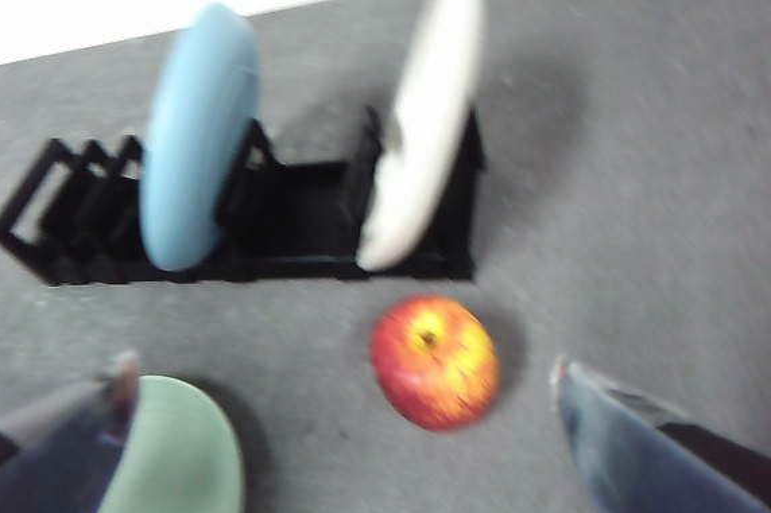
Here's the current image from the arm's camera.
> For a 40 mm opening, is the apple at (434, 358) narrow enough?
no
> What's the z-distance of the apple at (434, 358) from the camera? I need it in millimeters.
About 325 mm from the camera.
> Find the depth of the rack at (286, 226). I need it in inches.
The camera is 20.1 in from the rack at (286, 226).
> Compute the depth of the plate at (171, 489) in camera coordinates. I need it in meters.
0.400 m or so.
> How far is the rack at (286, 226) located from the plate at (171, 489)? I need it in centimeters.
Estimated: 21.8 cm.
